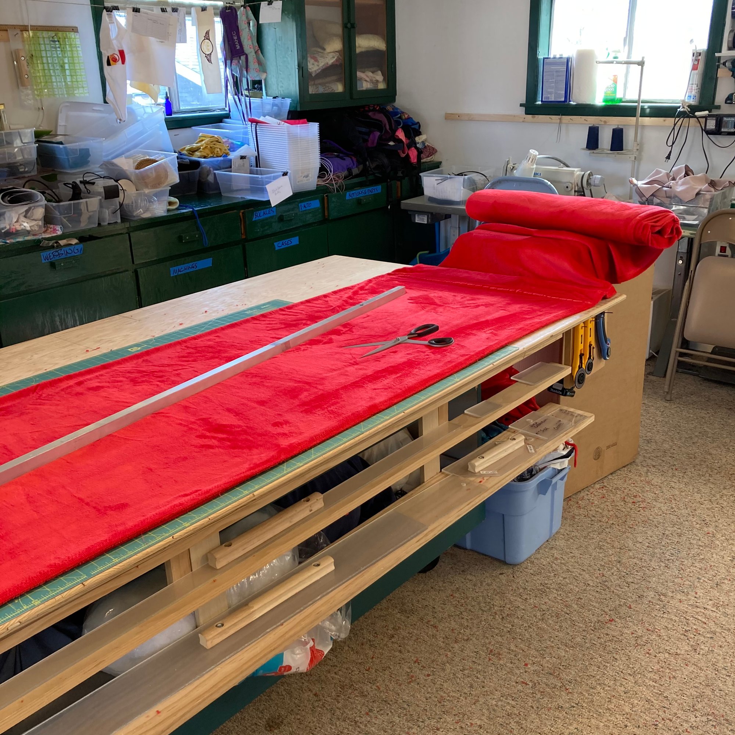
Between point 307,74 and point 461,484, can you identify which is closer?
point 461,484

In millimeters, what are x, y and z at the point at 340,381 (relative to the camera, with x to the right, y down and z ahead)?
(-55, 29, 1525)

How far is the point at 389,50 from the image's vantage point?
4.75 meters

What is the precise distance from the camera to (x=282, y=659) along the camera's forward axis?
1.41 meters

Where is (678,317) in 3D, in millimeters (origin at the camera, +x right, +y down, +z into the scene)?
(1481, -237, 3584)

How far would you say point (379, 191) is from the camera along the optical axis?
455 cm

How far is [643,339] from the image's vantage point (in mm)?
2730

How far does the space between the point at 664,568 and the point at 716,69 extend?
108 inches

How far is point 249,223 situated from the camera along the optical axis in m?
3.81

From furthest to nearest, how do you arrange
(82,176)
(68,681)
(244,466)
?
(82,176) > (244,466) > (68,681)

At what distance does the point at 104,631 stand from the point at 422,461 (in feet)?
2.36

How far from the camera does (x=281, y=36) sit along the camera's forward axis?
13.6 ft

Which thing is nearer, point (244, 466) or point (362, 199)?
point (244, 466)

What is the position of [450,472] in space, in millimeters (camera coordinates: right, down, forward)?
(192, 242, 1740)

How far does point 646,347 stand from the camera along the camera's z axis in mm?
3248

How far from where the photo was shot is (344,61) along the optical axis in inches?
175

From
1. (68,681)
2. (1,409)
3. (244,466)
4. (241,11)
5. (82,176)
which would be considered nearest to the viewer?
(68,681)

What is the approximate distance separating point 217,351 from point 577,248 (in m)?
1.04

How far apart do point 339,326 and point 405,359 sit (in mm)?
300

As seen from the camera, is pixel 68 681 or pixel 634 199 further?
pixel 634 199

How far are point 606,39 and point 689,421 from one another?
7.47 ft

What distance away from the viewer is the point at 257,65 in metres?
4.27

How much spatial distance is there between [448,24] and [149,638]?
4473mm
